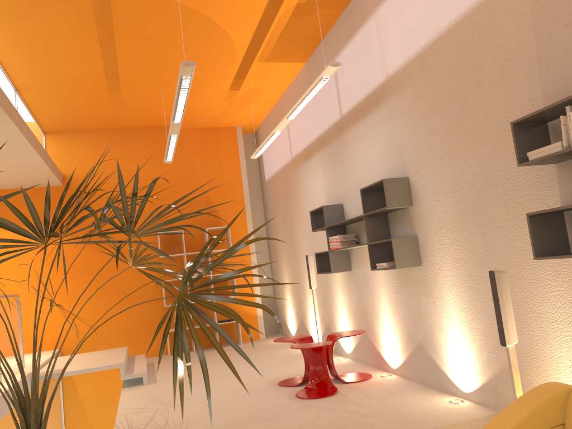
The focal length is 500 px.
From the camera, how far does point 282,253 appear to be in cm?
843

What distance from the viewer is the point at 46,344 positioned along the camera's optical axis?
773cm

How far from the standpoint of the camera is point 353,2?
202 inches

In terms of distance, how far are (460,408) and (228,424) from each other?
5.89ft

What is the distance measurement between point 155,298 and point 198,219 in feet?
4.96

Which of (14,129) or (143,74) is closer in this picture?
(14,129)

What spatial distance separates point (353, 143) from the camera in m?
5.42

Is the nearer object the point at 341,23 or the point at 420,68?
the point at 420,68

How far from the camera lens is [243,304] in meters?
2.37

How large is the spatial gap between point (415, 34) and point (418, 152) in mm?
973

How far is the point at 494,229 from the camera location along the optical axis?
133 inches

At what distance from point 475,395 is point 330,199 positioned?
3.02 meters

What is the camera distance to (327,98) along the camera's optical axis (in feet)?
19.7

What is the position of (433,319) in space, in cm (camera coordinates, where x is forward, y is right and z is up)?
(421, 125, -89)

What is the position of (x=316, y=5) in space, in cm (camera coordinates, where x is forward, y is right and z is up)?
(519, 32, 218)

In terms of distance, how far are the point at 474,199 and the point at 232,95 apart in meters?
4.78

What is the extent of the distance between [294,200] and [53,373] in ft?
12.9

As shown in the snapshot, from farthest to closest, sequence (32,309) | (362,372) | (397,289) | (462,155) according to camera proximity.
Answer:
(32,309), (362,372), (397,289), (462,155)

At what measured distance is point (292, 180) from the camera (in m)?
7.57

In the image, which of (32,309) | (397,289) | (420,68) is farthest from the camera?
(32,309)

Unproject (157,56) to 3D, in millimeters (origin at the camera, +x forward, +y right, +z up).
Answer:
(5909, -1529, 1882)

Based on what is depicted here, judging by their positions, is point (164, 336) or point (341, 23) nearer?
point (164, 336)

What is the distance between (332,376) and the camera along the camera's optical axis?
506 centimetres
